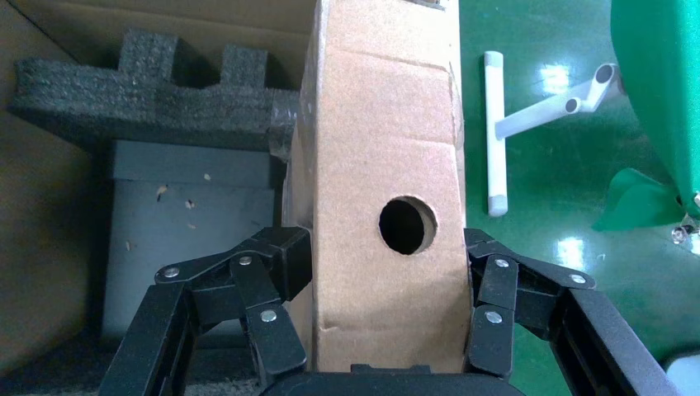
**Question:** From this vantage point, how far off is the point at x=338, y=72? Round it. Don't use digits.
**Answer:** Twelve centimetres.

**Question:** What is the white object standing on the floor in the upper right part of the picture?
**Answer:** It is a stand or leg made of white tubes.

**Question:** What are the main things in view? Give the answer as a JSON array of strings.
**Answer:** ["cardboard box with a round hole", "black gripper fingers", "dark grey foam padding", "flat black item inside a box", "white tubular stand", "green material", "green floor"]

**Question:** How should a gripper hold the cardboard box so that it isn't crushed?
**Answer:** Gently, by its opposite sides

